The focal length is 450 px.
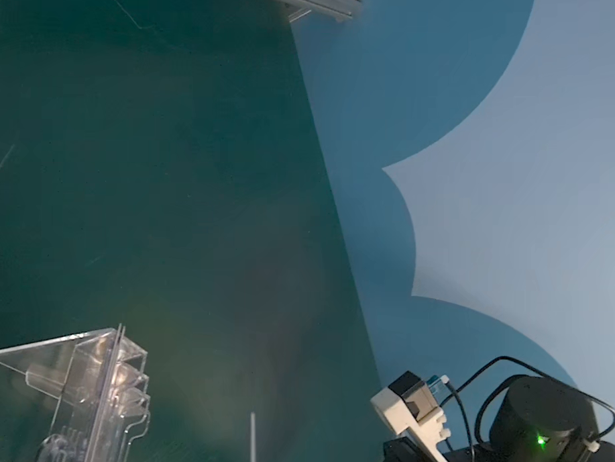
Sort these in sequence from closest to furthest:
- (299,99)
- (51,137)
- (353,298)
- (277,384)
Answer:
(51,137)
(277,384)
(299,99)
(353,298)

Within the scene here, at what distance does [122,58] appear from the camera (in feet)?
1.080

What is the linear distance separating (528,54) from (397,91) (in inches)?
6.44

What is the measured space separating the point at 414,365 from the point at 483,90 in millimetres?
431

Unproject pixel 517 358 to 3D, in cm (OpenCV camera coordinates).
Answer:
(34.0, 20.1, 76.7)

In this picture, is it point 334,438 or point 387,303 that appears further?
point 387,303

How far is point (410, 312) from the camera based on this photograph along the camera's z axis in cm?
80.0

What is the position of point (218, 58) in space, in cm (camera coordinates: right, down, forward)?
(-8.8, -15.0, 45.2)

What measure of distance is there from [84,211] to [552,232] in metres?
0.654

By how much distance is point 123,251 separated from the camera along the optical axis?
0.966 feet

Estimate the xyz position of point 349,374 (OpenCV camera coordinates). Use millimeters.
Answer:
(58, 194, 632)

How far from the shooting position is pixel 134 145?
1.059 ft

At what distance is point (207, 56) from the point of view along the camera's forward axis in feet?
1.423

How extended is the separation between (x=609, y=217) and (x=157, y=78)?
0.624 meters

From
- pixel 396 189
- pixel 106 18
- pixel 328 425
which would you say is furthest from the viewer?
pixel 396 189

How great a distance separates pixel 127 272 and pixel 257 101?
27.8cm

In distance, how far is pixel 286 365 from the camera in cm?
47.0

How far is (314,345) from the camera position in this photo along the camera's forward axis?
21.33 inches

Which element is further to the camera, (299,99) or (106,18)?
(299,99)

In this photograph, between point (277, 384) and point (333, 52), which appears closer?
point (277, 384)

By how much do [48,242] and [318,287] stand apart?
38.1 centimetres

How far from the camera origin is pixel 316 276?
0.582m

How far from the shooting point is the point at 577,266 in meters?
0.708
